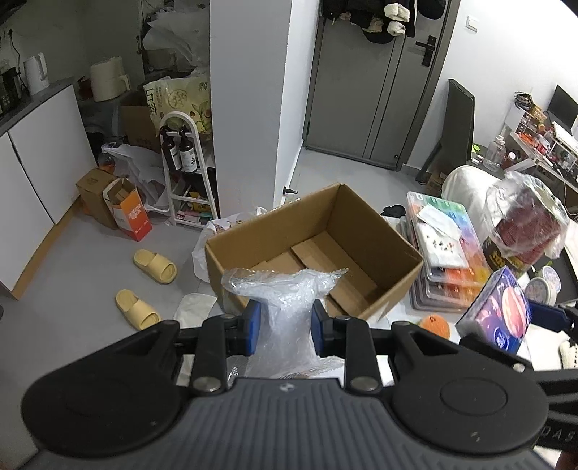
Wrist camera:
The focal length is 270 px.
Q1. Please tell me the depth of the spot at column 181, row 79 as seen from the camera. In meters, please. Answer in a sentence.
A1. The spot at column 181, row 79 sits 0.782 m from the camera.

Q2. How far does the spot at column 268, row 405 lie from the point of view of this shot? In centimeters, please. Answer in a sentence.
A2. The estimated depth of the spot at column 268, row 405 from the camera is 5.3 cm.

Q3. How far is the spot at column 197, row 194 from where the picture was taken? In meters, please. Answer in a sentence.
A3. The spot at column 197, row 194 is at a depth of 1.158 m.

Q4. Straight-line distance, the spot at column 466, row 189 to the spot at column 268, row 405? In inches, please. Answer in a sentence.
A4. A straight line from the spot at column 466, row 189 to the spot at column 268, row 405 would be 53.6 in long.

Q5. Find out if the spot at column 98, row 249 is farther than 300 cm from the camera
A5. No

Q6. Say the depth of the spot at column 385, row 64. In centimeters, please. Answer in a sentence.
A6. The estimated depth of the spot at column 385, row 64 from the camera is 128.1 cm.

